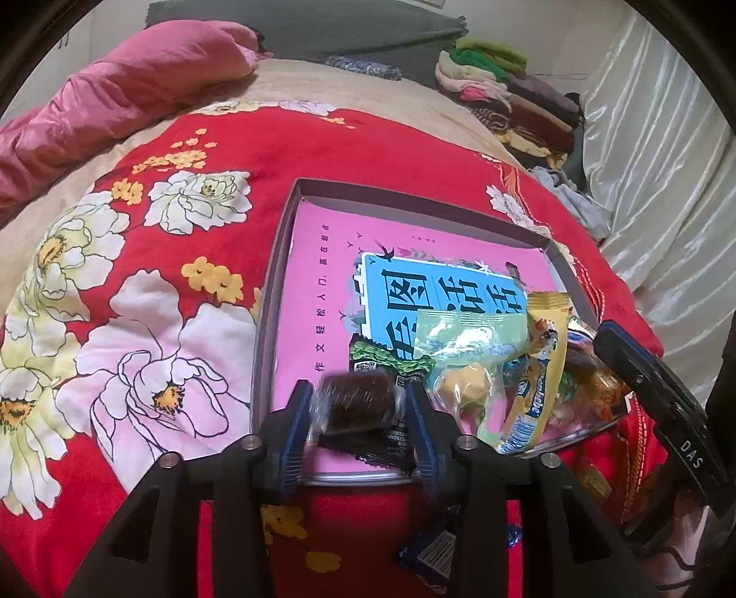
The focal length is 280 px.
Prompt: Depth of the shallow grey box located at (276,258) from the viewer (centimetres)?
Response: 17.3

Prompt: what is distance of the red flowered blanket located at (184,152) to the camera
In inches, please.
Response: 10.0

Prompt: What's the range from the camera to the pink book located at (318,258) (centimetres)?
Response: 20.8

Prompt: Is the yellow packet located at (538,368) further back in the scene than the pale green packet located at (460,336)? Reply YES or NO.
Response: NO.

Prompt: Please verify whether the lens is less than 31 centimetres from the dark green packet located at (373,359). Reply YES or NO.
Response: YES.

